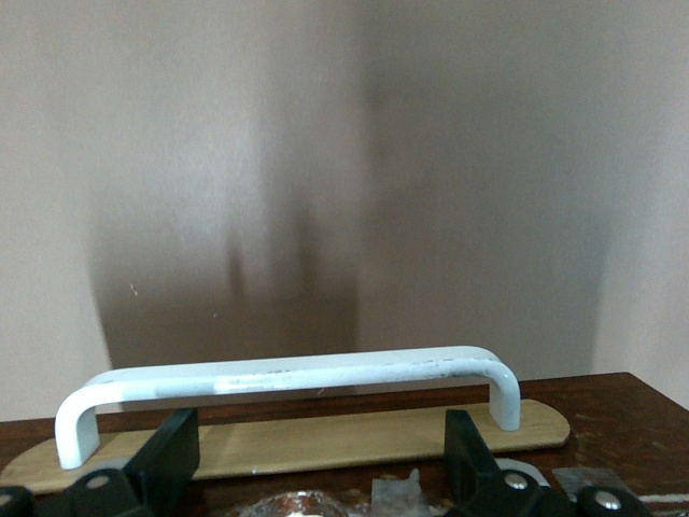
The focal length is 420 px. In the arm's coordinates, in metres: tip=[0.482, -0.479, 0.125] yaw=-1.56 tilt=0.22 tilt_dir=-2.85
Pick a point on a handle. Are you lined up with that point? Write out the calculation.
Handle: at (291, 372)
Spot straight below the gripper: (320, 296)
Offset right in the image ≈ -0.010 m
Offset up in the image ≈ 0.025 m, ignoring height (the point only appears below the landing spot because of the viewpoint)
Image right, in the arm's axes = (cos(yaw), sin(yaw)) = (cos(-1.56), sin(-1.56)) = (0.011, -1.000)
Image up, in the arm's axes = (-sin(yaw), cos(yaw)) = (1.000, 0.011)
Move = offset right · image right + offset up · image up = -0.010 · (0.011, -1.000) + 0.025 · (1.000, 0.011) = (0.025, 0.010) m
Goal = tip + move = (0.482, -0.479) + (0.025, 0.010) = (0.507, -0.469) m
Length of the move = √(0.025² + 0.010²) = 0.027 m
Lined up (within 0.02 m)? 0.027 ≥ 0.02, so no
